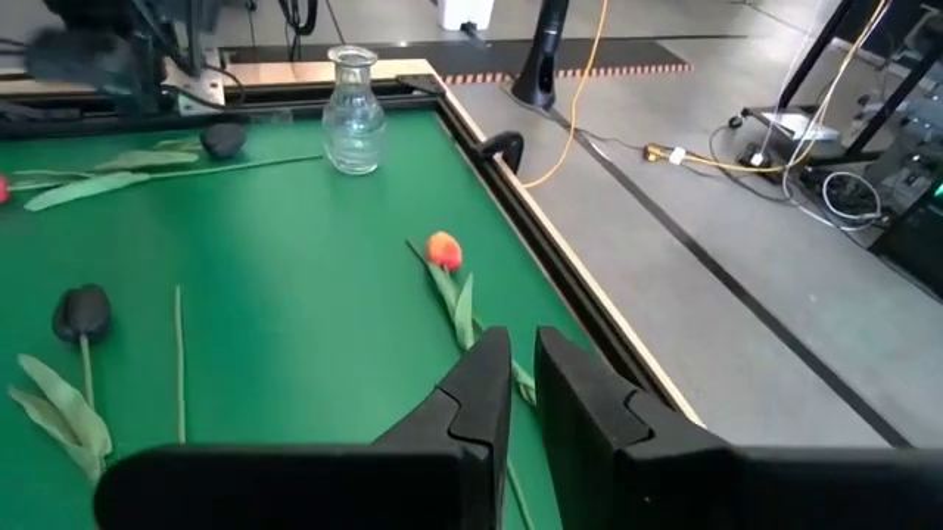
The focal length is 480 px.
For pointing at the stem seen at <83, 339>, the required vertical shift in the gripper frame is down.
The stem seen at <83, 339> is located 0.39 m from the end effector's fingertips.
